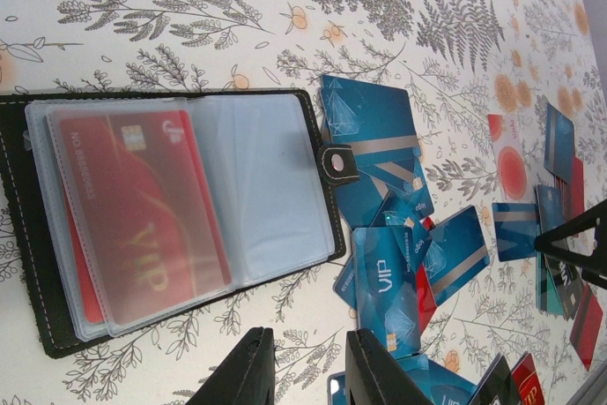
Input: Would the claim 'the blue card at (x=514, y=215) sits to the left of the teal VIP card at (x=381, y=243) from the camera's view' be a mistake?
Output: yes
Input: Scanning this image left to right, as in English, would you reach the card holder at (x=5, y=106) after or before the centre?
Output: before
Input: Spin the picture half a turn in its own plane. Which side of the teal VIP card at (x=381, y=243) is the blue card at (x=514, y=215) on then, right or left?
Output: left
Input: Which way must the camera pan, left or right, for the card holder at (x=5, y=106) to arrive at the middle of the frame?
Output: left
